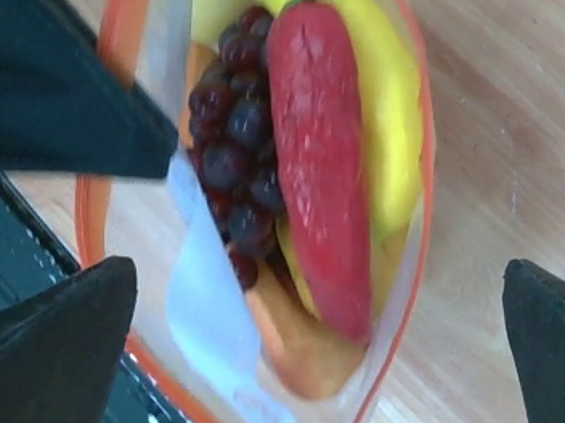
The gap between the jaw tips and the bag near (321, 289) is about 68 mm.
